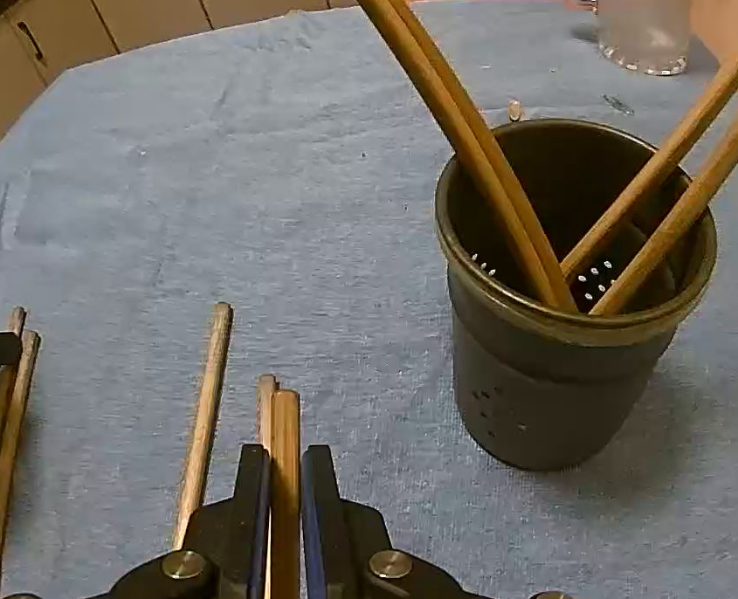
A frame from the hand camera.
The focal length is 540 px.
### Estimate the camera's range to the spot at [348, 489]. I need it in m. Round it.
Around 0.20 meters.

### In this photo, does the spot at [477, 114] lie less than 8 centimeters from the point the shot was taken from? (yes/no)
No

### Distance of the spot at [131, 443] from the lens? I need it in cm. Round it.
Close to 22 centimeters.

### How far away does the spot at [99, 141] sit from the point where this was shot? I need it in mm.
The spot at [99, 141] sits about 402 millimeters away.

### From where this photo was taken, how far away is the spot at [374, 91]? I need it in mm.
I'd say 371 millimeters.

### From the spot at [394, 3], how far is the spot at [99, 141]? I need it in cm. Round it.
Close to 36 centimeters.

